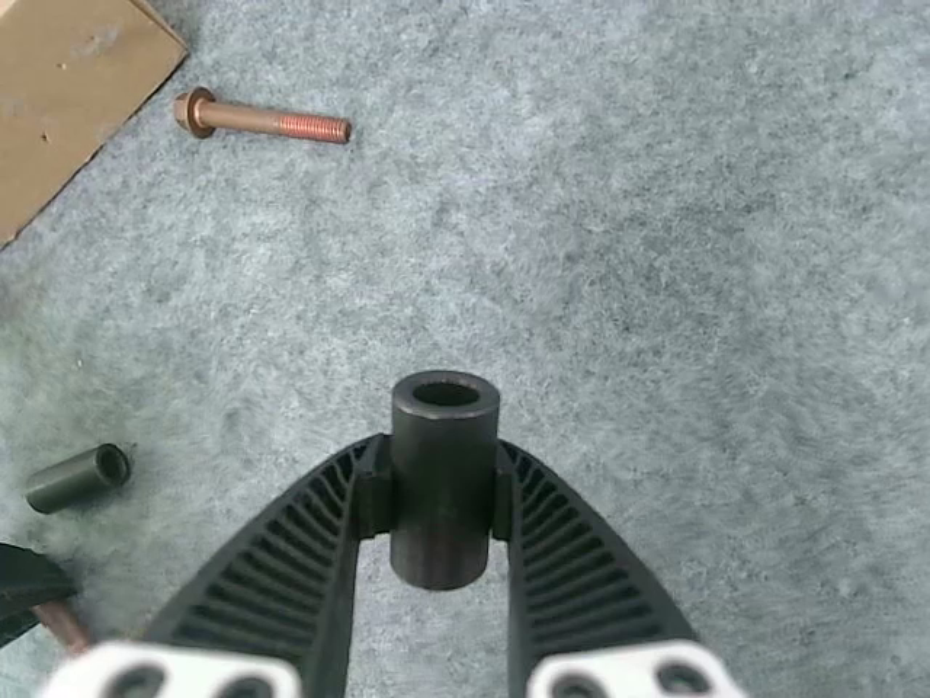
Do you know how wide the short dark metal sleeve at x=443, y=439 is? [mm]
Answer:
18 mm or so.
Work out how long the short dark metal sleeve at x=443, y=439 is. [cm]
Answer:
About 4 cm, I think.
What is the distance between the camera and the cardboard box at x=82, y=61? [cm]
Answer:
Around 26 cm.
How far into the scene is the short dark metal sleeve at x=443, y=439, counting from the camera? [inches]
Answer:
It's roughly 4 in from the lens.
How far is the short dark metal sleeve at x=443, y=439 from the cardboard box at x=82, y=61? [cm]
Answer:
25 cm
